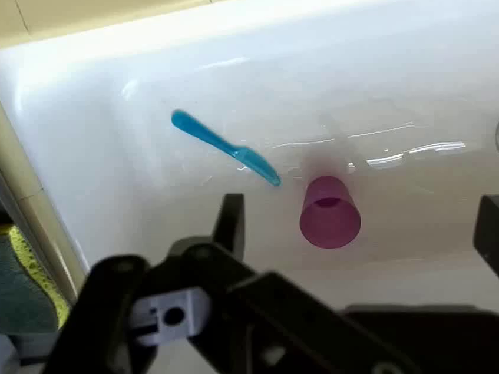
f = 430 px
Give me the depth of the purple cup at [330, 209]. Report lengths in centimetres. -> 55.0 centimetres.
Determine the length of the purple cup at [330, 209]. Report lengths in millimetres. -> 102 millimetres.
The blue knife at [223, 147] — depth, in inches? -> 23.3 inches.
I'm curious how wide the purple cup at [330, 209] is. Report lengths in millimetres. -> 72 millimetres.
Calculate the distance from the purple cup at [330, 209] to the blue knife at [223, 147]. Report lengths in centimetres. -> 16.8 centimetres.
